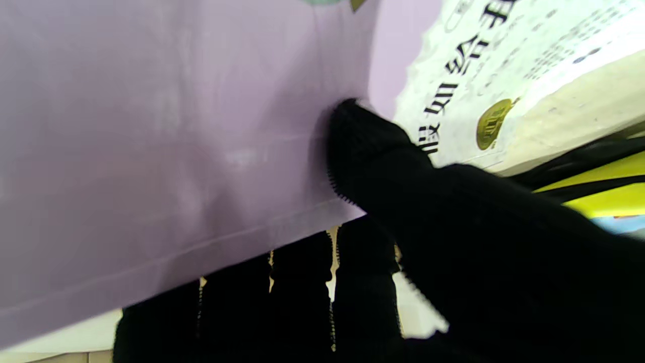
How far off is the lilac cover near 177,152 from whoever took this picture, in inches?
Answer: about 3.2 in
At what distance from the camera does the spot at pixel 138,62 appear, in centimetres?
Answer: about 6.9 cm
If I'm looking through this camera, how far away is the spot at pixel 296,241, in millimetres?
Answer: about 105 mm
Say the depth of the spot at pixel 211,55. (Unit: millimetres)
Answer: about 75 mm
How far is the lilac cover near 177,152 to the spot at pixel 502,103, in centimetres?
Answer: about 16.3 cm
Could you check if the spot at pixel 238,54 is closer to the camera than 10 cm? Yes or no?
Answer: yes
